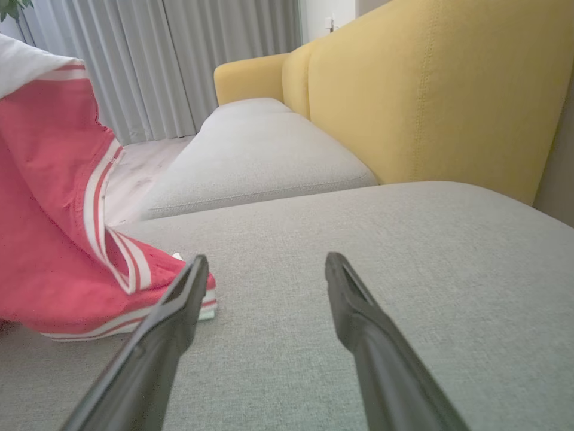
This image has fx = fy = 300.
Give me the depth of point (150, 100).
Around 139.1 in

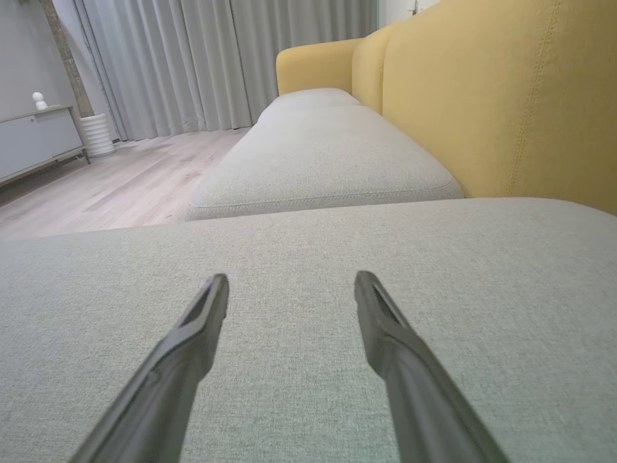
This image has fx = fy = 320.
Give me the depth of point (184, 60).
Around 136.2 in

